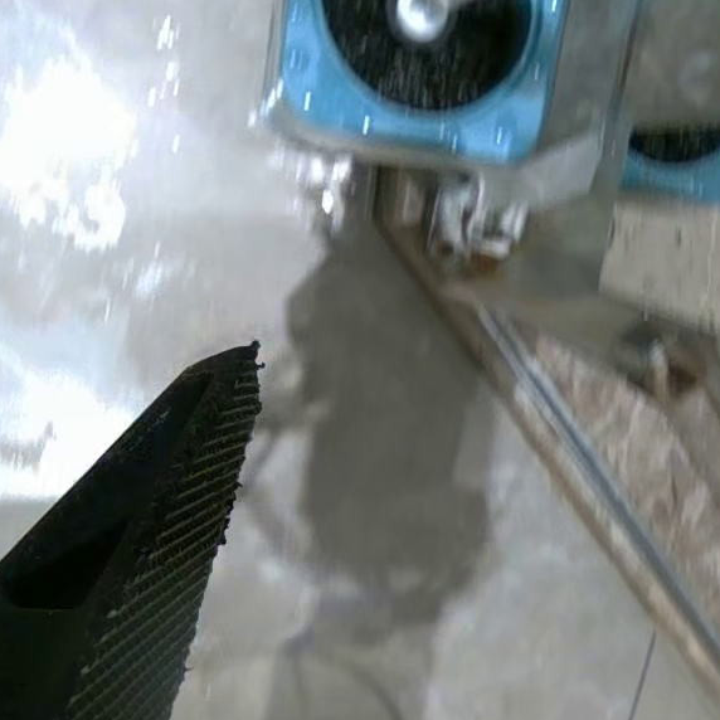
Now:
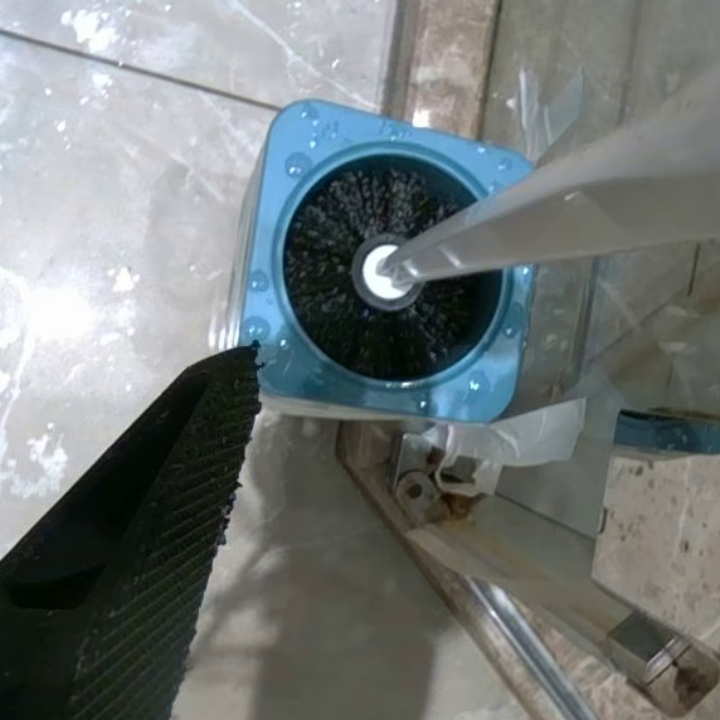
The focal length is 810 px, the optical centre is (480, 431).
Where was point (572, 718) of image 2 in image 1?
[587, 473]
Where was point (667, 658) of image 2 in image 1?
[661, 356]
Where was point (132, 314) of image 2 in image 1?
[177, 67]
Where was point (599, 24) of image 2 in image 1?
out of view
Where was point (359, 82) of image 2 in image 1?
out of view
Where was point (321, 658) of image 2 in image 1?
[361, 411]
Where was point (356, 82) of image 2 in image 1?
out of view
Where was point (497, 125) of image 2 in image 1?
out of view
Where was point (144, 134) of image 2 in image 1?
out of view
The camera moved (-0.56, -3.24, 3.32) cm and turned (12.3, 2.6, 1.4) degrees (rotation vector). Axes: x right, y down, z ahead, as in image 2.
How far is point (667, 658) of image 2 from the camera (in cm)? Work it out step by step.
Match in image 1: (661, 356)
Lens distortion: small
With the camera's turn undone = (661, 356) rotated by (-12.3, -2.6, -1.4) degrees = (623, 527)
Parallax in y = 527 − 658 = -131 px
Pixels from centre = 527 − 431 = 96 px
Depth = (focal length × move down − pixels from centre × move ahead) / parallax = (810 × (-3.24) − 96 × 3.32) / (-131) = (-2624.4 − 318.72) / (-131) = -2943.12 / (-131) = 22.5 cm
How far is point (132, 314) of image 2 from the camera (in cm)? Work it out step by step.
Match in image 1: (177, 67)
Lens distortion: small
With the camera's turn undone = (177, 67) rotated by (-12.3, -2.6, -1.4) degrees = (150, 263)
Parallax in y = 263 − 314 = -51 px
Pixels from centre = 263 − 431 = -168 px
Depth = (focal length × move down − pixels from centre × move ahead) / parallax = (810 × (-3.24) − (-168) × 3.32) / (-51) = (-2624.4 − (-557.76)) / (-51) = -2066.64 / (-51) = 40.5 cm
